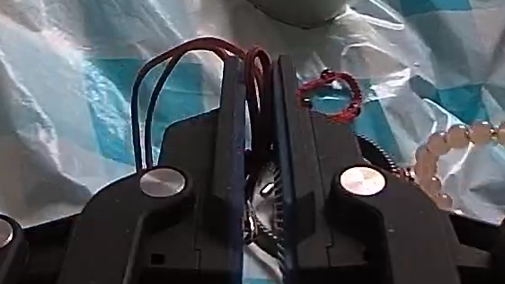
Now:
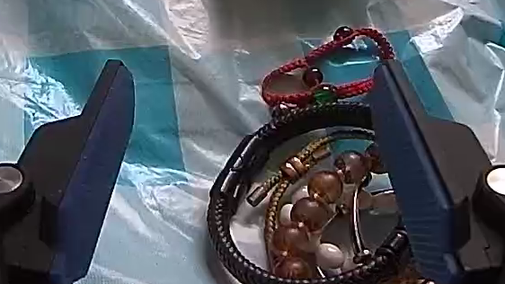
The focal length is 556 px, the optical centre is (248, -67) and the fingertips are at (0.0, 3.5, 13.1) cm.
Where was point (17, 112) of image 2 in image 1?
[85, 106]
